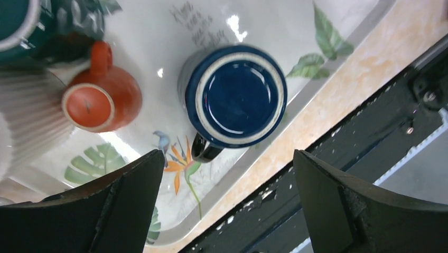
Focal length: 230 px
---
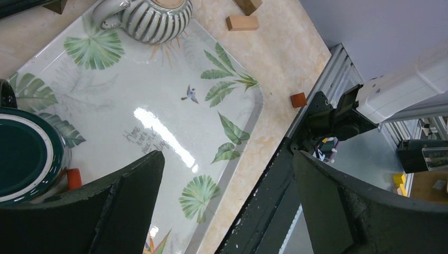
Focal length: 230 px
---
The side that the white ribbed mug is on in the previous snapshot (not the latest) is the left.
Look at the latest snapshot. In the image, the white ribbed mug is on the left.
